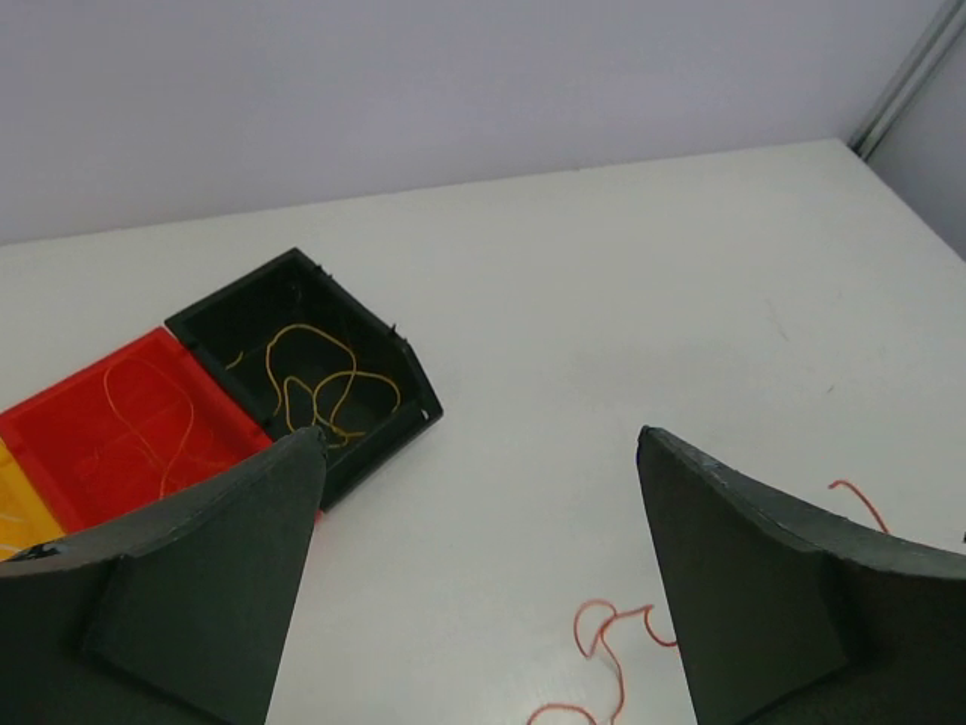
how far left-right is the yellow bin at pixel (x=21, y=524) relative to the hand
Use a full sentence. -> Compared with the fingertips, the yellow bin at pixel (x=21, y=524) sits off to the side by 30.5 centimetres to the left.
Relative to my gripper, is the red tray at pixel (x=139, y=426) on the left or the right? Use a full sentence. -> The lateral correction needed for the red tray at pixel (x=139, y=426) is to the left.
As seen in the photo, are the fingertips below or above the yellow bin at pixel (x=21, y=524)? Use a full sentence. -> The fingertips appear above the yellow bin at pixel (x=21, y=524) in the photo.
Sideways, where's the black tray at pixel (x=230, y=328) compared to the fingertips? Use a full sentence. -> The left-right offset of the black tray at pixel (x=230, y=328) with respect to the end effector is 20.6 centimetres to the left.
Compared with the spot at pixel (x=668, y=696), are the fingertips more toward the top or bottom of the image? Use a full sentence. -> The fingertips are nearer the top of the image than the spot at pixel (x=668, y=696).
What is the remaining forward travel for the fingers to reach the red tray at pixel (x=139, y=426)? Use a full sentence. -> Counting only the direction the gripper points, the red tray at pixel (x=139, y=426) is ahead of the jaw tips by 16.1 centimetres.
